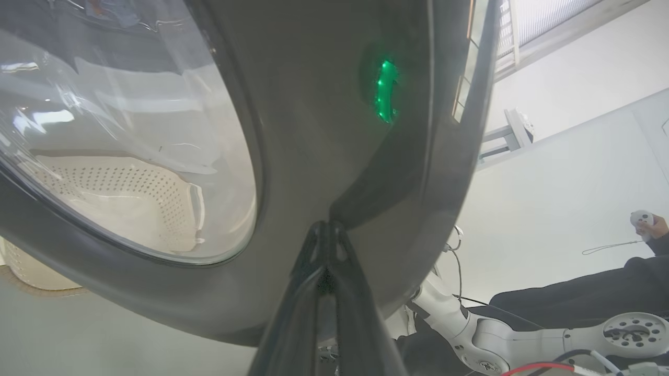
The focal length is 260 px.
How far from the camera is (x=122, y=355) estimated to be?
435 mm

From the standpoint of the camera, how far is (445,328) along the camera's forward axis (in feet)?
1.602

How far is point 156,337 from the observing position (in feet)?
1.578

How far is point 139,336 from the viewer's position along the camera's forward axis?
46.5 centimetres

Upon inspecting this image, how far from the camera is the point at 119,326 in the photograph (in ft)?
1.482

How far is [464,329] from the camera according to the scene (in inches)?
19.19

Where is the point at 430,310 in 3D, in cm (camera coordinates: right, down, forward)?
(18.3, 24.6, 48.6)

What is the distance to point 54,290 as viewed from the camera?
41.1 centimetres

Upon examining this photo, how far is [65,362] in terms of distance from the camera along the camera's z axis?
0.380 meters

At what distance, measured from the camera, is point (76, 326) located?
1.348ft
